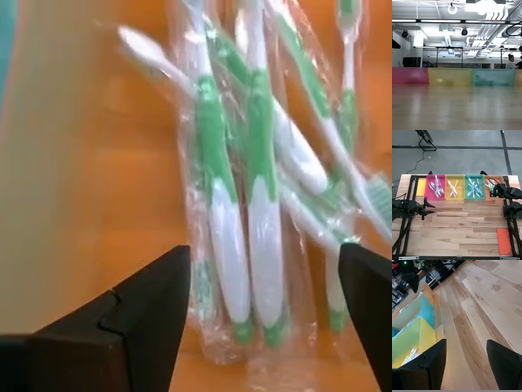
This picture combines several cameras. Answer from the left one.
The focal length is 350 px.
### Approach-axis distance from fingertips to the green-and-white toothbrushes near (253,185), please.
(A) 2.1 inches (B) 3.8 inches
A

